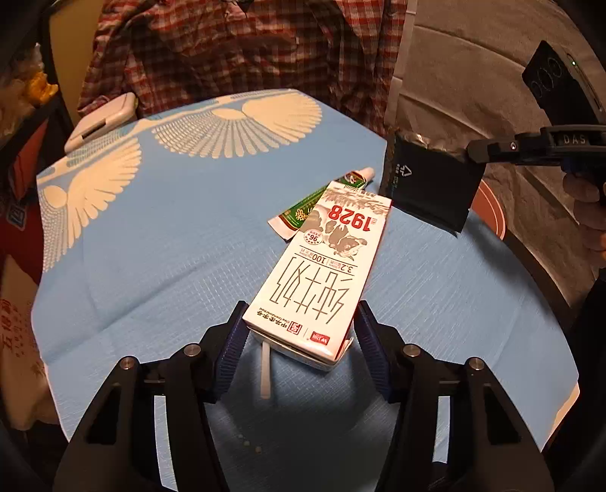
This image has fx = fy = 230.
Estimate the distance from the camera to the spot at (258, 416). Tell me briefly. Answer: Roughly 10.9 cm.
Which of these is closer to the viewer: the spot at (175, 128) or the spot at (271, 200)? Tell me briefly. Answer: That would be the spot at (271, 200).
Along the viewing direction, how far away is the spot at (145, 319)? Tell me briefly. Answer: It's roughly 13.2 cm from the lens.
